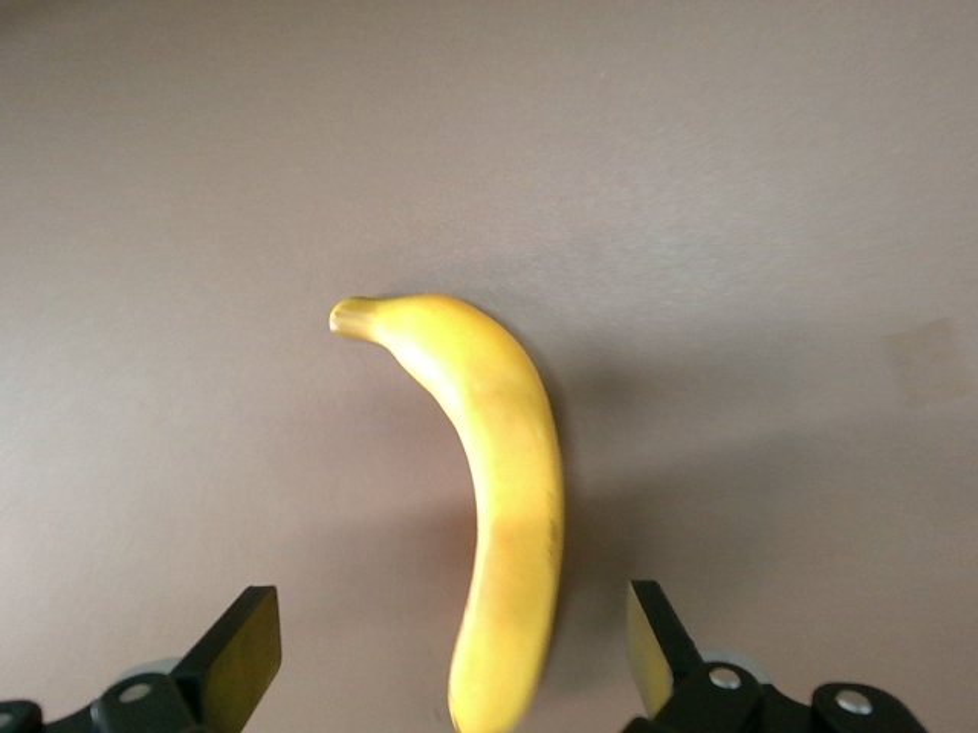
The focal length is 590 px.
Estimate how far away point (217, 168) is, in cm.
26.0
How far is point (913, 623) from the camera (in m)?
0.223
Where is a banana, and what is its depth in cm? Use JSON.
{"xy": [463, 358], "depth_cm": 21.9}
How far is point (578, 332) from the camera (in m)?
0.237
